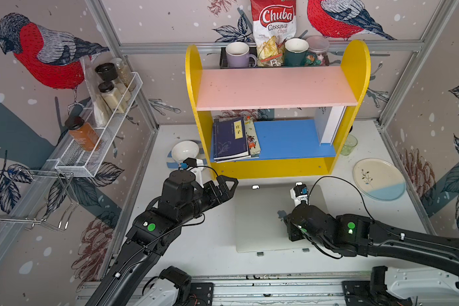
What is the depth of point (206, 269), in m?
0.801
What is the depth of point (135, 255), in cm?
44.8
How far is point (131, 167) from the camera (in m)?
1.119
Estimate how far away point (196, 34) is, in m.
0.926
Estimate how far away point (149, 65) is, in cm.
101.8
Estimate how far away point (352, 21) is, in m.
0.911
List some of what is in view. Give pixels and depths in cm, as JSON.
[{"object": "green drinking glass", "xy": [350, 142], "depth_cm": 110.5}, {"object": "clear plastic bag", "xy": [100, 115], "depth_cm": 71.3}, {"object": "black lid spice jar", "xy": [105, 72], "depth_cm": 78.1}, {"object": "dark green mug", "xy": [296, 48], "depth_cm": 86.4}, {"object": "orange spice jar", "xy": [81, 130], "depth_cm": 66.3}, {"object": "illustrated thin book", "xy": [254, 145], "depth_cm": 94.2}]
